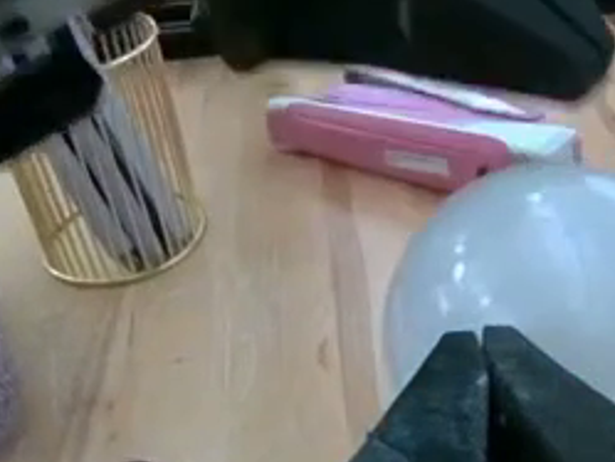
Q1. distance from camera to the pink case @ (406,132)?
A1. about 40.0 centimetres

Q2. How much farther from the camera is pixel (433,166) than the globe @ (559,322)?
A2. about 28.0 centimetres

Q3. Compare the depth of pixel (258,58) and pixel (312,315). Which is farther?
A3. pixel (312,315)

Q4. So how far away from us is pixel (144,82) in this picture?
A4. about 35.9 centimetres

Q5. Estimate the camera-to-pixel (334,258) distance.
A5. about 37.3 centimetres

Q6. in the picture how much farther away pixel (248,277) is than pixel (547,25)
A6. about 23.1 centimetres

